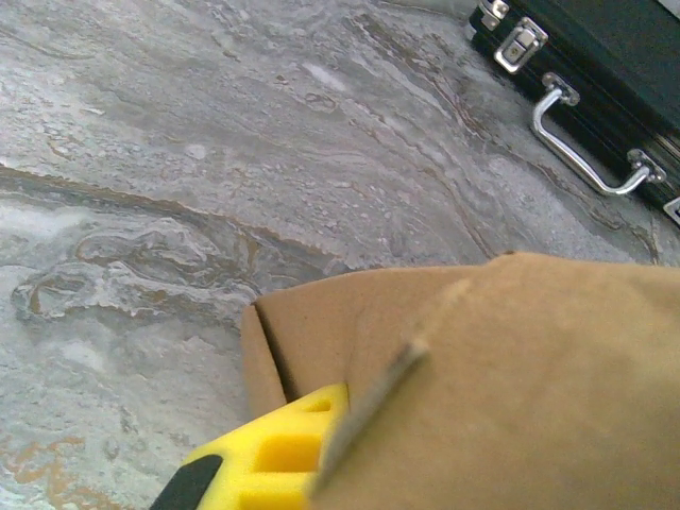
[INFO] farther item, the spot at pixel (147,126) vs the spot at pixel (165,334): spot at pixel (147,126)
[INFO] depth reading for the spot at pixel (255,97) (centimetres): 25.7
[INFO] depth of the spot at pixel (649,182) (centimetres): 34.6
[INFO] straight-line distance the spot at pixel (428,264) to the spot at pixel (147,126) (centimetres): 17.4
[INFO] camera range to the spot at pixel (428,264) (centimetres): 24.8
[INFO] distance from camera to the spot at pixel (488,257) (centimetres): 26.8
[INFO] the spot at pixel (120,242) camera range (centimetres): 18.8
